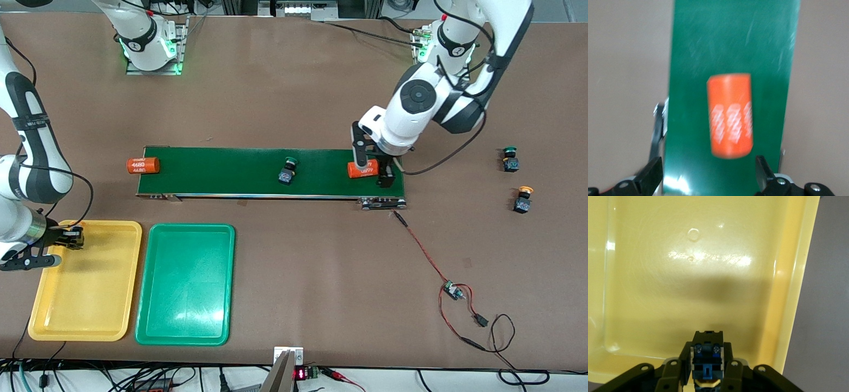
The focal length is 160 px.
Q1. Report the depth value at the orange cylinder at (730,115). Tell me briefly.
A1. From where the picture was taken, the orange cylinder at (730,115) is about 0.177 m away.

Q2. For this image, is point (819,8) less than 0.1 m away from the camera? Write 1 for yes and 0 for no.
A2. 0

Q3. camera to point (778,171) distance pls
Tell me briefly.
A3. Seen from the camera, point (778,171) lies at a depth of 0.206 m.

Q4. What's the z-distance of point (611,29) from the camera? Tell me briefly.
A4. Point (611,29) lies at roughly 0.257 m from the camera.

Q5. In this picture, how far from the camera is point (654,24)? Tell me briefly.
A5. The estimated depth of point (654,24) from the camera is 0.257 m.

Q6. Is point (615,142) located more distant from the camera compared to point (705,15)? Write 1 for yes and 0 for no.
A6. 1

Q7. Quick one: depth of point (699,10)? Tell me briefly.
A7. The estimated depth of point (699,10) from the camera is 0.186 m.

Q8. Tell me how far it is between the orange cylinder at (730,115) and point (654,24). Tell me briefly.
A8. A string stretched from the orange cylinder at (730,115) to point (654,24) would measure 0.201 m.

